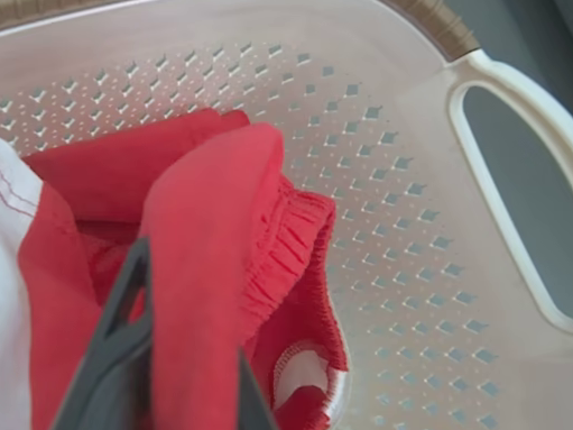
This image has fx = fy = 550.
(1) Could you estimate how far the spot at pixel (518, 193) is from the camera? No need to be exact.
Solution: 44 cm
(2) which of the spot at pixel (488, 29) and the spot at pixel (421, 221) does the camera see from farther away
Solution: the spot at pixel (488, 29)
(3) Compute the norm of the vector from the spot at pixel (454, 351) to the spot at pixel (488, 29). No need to be exact.
Solution: 29 cm
(4) depth from camera for the spot at pixel (465, 406)
No need to be exact.
Solution: 23 cm
(5) I'd like the distance from the camera to the spot at pixel (417, 316). No need to be exact.
Solution: 26 cm
(6) The spot at pixel (250, 27) and the spot at pixel (465, 406): distance? No need to be exact.
Solution: 18 cm
